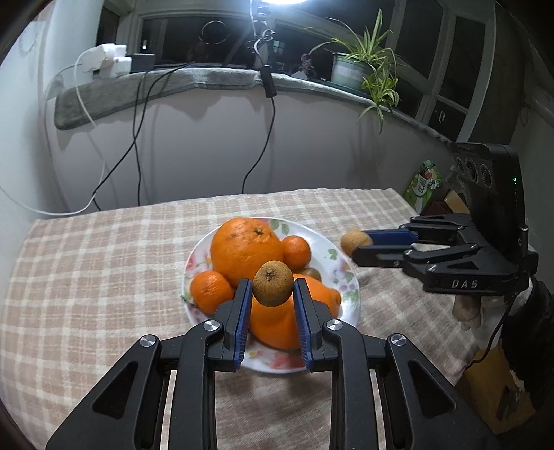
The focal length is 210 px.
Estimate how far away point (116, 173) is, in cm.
36.0
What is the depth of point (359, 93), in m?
0.456
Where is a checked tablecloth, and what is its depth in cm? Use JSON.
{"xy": [104, 277], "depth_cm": 18.7}
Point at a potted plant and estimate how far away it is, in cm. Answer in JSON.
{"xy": [364, 66], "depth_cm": 40.4}
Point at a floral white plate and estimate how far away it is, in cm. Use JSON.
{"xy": [332, 254], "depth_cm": 24.5}
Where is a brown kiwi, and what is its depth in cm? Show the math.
Pixel: (273, 283)
Edges: (262, 304), (284, 264)
Size in the image = sqrt((284 - 262)^2 + (304 - 264)^2) = 46 px
Physical size: about 2.7 cm
Depth = focal length * physical size / size in the image = 210 * 2.7 / 46 = 12.3 cm
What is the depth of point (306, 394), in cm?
14.7
